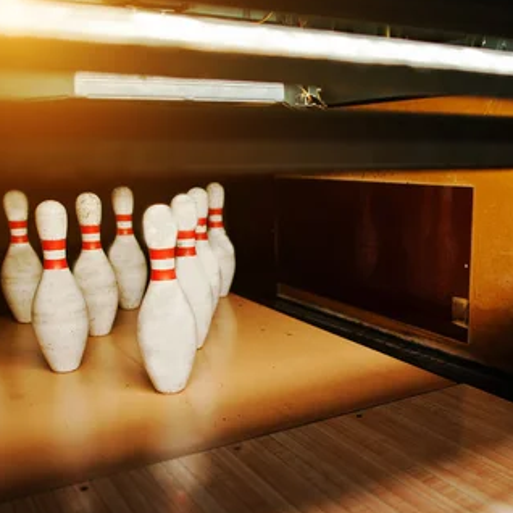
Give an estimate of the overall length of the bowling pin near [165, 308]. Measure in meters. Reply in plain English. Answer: The longest measurement of the bowling pin near [165, 308] is around 0.35 metres.
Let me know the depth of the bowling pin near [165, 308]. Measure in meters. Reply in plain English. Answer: The picture puts the bowling pin near [165, 308] at a depth of 1.75 metres.
